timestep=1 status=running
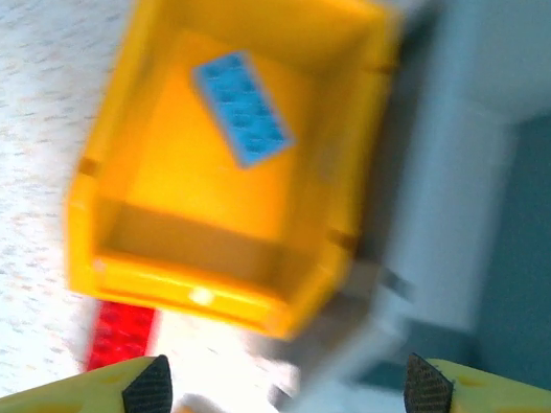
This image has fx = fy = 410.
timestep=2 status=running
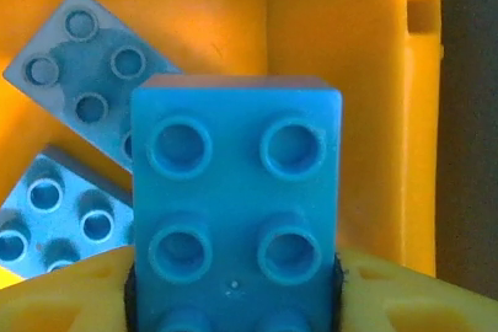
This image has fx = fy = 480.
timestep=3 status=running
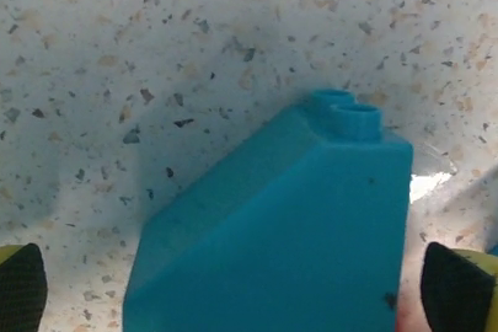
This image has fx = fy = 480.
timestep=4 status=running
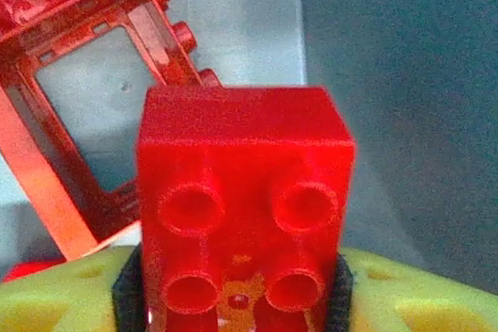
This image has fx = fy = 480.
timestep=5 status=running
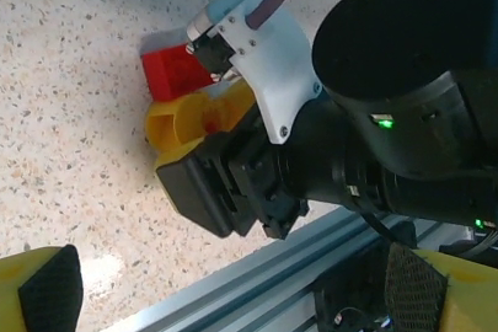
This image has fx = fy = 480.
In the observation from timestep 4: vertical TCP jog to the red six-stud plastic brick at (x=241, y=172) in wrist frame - 3 cm up
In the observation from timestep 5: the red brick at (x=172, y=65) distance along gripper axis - 22 cm
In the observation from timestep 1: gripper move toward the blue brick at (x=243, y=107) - 3 cm to the left, 3 cm up and 18 cm forward
